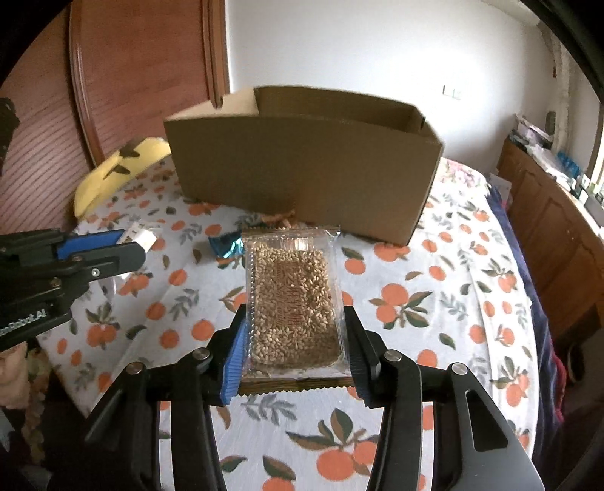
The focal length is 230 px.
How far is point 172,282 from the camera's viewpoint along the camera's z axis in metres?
0.204

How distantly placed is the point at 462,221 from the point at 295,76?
1932 mm

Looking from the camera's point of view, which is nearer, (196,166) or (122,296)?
(122,296)

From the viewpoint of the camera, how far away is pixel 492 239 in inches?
9.74

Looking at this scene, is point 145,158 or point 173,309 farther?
point 145,158

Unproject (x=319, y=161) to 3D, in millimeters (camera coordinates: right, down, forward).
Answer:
(21, -80, 199)

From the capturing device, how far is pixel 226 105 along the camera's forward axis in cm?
31.2

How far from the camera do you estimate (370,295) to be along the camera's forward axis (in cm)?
19.7

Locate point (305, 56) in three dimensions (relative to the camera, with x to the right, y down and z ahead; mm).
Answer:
(81, -1569, 1401)

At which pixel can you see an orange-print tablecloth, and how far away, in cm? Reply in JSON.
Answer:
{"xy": [434, 302], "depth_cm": 18.7}

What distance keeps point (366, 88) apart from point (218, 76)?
1.255m

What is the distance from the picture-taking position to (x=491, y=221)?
0.905ft

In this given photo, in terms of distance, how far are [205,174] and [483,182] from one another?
127.9 centimetres

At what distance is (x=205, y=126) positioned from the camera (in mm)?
205

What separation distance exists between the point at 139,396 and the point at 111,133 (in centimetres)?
88.3

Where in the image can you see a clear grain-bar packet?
(294, 298)

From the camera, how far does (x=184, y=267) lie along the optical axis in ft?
0.712

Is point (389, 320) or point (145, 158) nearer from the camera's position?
point (389, 320)

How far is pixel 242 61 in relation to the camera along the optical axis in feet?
5.080
